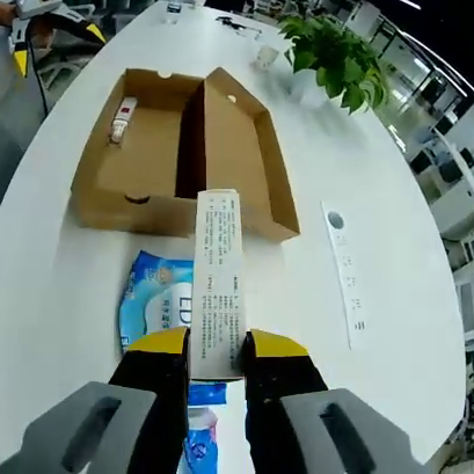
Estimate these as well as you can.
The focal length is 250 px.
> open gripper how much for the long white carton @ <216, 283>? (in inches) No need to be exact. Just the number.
1
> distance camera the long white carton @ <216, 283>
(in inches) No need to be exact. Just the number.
5
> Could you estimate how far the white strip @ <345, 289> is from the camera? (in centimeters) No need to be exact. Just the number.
38
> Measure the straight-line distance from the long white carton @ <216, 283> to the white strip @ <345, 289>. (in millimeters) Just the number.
353
